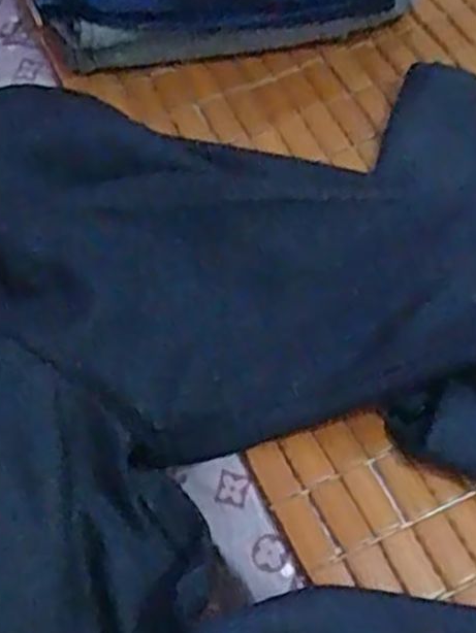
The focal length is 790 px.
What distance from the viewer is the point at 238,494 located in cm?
46.2

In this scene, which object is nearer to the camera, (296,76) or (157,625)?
(157,625)

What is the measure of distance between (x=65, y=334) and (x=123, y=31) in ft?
0.826

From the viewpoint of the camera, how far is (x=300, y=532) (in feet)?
1.460

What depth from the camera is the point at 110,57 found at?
0.589 meters

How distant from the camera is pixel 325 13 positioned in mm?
586

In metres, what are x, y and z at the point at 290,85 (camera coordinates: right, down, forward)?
(0.040, -0.176, 0.602)

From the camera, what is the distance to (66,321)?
17.77 inches

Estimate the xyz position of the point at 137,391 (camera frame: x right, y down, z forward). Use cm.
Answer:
(-5.8, 4.3, 45.6)

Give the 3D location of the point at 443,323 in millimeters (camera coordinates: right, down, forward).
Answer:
(118, 4, 459)

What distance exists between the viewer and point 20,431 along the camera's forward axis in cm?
43.1

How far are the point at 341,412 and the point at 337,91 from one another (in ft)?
0.855

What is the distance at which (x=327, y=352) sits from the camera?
1.527ft

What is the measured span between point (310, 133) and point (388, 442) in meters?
0.244

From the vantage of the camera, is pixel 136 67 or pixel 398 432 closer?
pixel 398 432

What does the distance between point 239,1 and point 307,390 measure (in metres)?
0.290

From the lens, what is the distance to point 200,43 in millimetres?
592

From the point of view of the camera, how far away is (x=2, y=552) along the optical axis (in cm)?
41.5

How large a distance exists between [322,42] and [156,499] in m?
0.367

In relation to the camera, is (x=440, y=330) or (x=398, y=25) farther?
(x=398, y=25)

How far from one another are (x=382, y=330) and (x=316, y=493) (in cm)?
10.2
